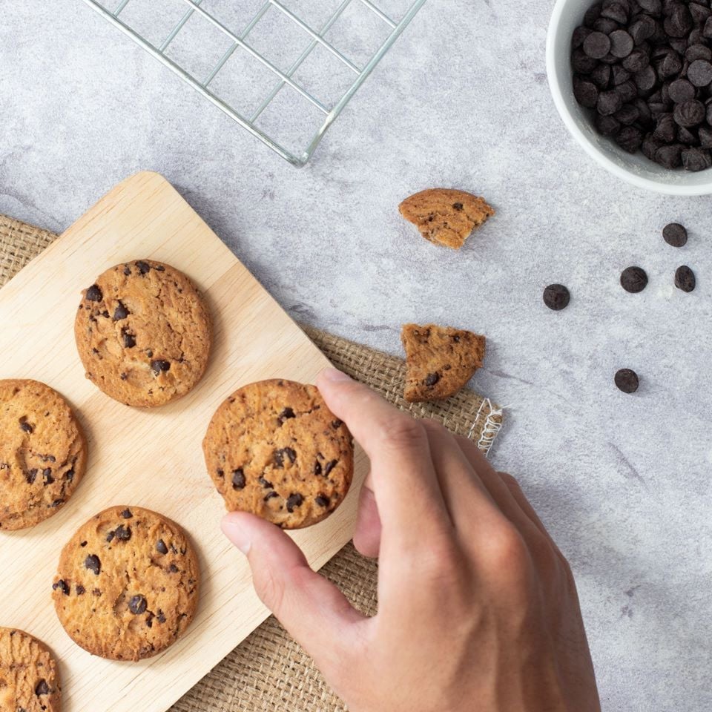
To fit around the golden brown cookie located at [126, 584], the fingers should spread 59 mm.
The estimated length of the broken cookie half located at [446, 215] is 39 mm.
